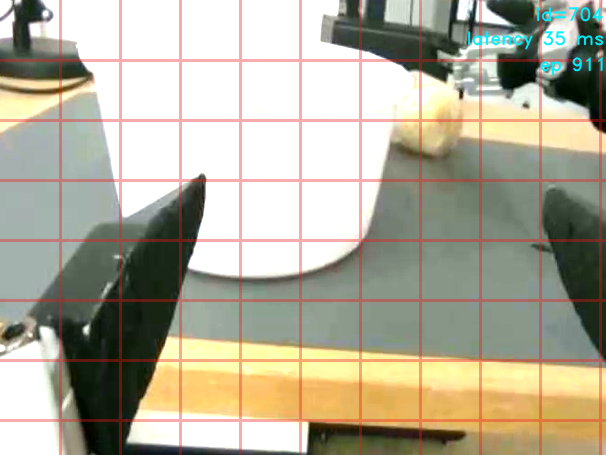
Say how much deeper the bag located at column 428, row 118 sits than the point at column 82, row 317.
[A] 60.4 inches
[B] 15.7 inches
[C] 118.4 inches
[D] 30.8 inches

[B] 15.7 inches

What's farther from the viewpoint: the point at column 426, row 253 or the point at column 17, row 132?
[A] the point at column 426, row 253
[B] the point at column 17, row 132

[B] the point at column 17, row 132

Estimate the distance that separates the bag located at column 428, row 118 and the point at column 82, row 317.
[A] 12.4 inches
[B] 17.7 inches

[B] 17.7 inches

